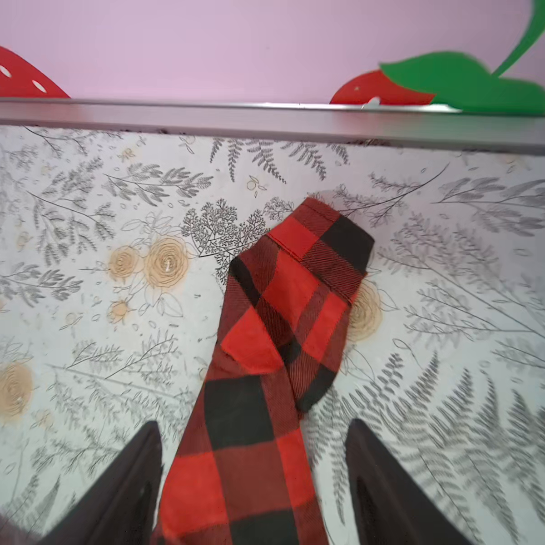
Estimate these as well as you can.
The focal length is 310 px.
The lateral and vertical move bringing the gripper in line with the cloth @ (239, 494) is 0.7 cm left and 9.4 cm down.
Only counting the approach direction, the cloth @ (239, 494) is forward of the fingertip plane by 3.6 cm.
